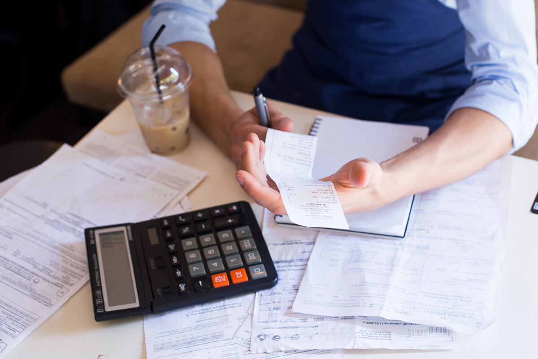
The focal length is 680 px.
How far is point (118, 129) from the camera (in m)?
0.930
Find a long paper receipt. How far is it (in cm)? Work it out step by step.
Position in the image: (301, 181)
Opposite edges: (270, 129), (329, 227)
Apparent span = √((329 − 270)² + (227 − 129)²) = 114 px
Actual span ≈ 12.0 cm
Distance = focal length × actual span ÷ apparent span = 680 × 12.0 ÷ 114 = 71.6 cm
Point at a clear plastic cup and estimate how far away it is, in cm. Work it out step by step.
Position in the image: (155, 103)
Opposite edges: (147, 46), (171, 151)
Apparent span = √((171 − 147)² + (151 − 46)²) = 108 px
Actual span ≈ 13.8 cm
Distance = focal length × actual span ÷ apparent span = 680 × 13.8 ÷ 108 = 86.9 cm
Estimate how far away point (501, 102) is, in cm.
83.8
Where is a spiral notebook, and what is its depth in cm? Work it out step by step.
Position in the image: (369, 146)
Opposite edges: (346, 118), (392, 235)
Apparent span = √((392 − 346)² + (235 − 118)²) = 126 px
Actual span ≈ 15.9 cm
Distance = focal length × actual span ÷ apparent span = 680 × 15.9 ÷ 126 = 85.8 cm
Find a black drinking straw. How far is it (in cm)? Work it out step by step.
Position in the image: (155, 60)
Opposite edges: (161, 25), (161, 102)
Apparent span = 102 − 25 = 77 px
Actual span ≈ 9.7 cm
Distance = focal length × actual span ÷ apparent span = 680 × 9.7 ÷ 77 = 85.7 cm
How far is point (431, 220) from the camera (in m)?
0.786
